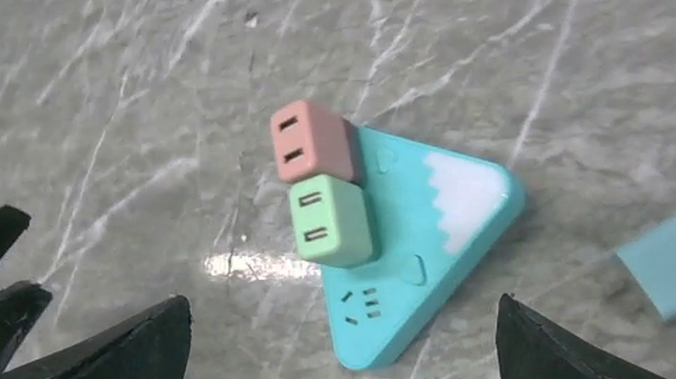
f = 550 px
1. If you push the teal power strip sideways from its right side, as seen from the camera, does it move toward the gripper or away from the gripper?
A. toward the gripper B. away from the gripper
A
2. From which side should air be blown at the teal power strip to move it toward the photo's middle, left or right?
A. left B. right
B
